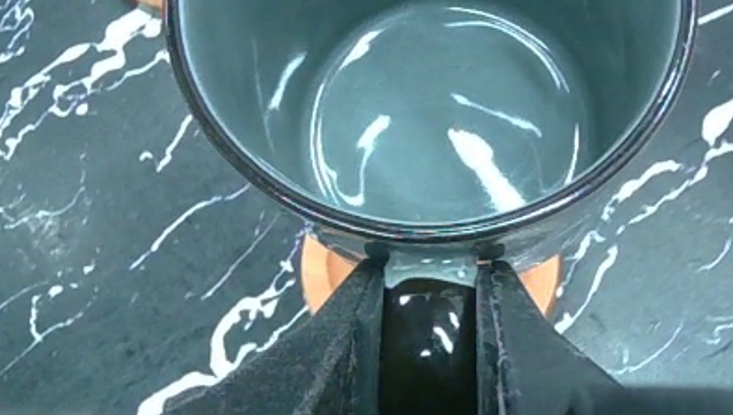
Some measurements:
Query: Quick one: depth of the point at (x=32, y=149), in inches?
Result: roughly 12.9in
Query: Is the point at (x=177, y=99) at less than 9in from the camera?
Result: no
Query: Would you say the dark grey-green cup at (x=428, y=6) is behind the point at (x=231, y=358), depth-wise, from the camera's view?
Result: no
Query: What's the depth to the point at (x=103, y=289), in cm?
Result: roughly 30.3cm
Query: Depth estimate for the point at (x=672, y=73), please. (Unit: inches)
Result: roughly 5.0in
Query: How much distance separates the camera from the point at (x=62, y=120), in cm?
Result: roughly 33.2cm
